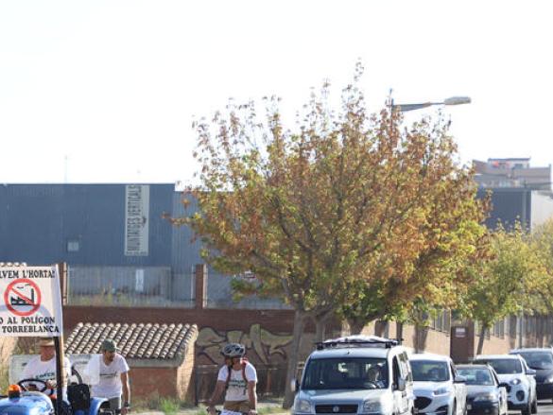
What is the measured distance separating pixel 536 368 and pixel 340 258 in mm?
10859

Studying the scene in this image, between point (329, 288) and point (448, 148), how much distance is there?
23.4 feet

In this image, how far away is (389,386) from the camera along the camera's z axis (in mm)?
25902

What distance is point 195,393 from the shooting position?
42.8m

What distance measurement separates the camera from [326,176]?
39.6 m

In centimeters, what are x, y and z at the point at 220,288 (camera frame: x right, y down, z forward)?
(-246, 359, 6359)

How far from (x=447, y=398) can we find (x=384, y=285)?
13411 millimetres

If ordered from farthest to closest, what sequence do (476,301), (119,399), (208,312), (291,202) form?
(476,301) → (208,312) → (291,202) → (119,399)

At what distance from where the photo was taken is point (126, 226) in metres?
73.6

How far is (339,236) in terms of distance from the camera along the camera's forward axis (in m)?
39.5

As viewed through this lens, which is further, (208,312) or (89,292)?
(89,292)

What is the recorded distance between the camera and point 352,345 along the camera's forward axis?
29.6 m

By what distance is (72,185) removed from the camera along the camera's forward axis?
2932 inches

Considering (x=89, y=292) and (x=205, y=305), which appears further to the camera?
(x=89, y=292)

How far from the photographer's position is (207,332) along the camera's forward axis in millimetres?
50198

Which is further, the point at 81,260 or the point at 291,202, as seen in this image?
the point at 81,260

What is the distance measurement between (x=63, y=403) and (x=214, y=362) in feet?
113

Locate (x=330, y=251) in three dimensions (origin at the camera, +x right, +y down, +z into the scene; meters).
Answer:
(1.48, 1.22, 39.64)

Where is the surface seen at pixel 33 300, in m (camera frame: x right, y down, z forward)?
(-2.64, 1.01, 15.56)

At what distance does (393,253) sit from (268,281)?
12.4ft

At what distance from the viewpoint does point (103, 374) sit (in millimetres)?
19546

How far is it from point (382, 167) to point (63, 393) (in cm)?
2524

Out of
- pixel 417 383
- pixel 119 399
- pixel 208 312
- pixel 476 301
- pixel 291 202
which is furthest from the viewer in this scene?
pixel 476 301
